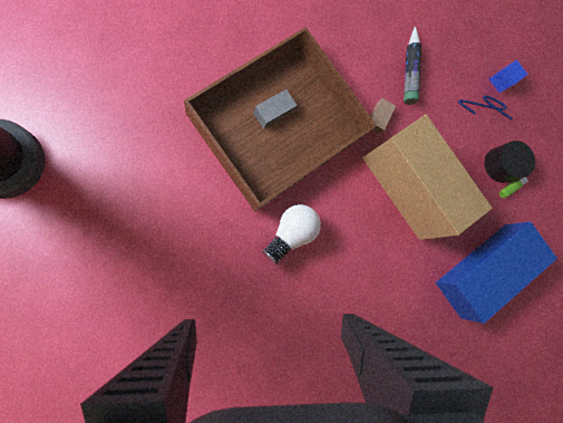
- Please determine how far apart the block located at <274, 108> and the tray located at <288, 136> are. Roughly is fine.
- ~40 millimetres
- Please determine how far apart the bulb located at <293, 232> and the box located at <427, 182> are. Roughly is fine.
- ~162 millimetres
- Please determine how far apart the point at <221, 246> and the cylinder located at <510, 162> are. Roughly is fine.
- ~403 millimetres
